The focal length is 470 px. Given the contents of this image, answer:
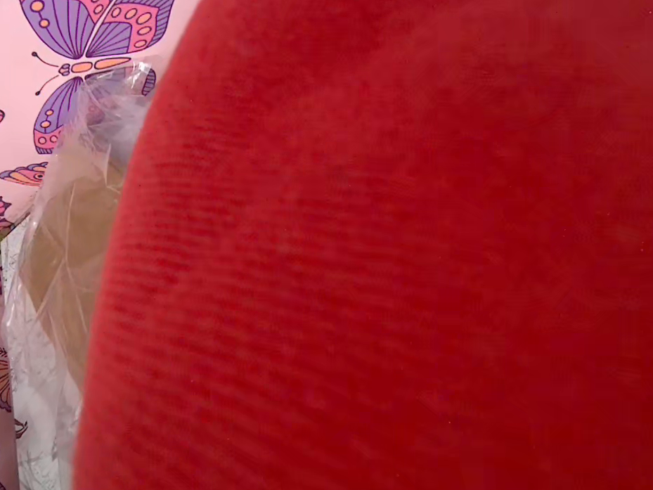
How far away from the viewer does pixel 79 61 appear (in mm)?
473

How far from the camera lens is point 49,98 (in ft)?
1.651

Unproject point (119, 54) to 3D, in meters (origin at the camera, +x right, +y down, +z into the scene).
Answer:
(-0.235, -0.205, 0.490)

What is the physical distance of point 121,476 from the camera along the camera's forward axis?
0.061m

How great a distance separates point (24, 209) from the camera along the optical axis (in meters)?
0.698

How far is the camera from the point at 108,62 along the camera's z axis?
0.492 m

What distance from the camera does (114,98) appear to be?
489 millimetres

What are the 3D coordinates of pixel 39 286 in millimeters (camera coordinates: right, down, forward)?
(-364, 55, 544)

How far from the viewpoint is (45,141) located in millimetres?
570

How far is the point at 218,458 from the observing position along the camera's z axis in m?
0.059

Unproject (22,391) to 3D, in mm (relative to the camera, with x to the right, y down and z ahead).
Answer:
(-450, 211, 639)

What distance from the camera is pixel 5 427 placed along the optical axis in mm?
705
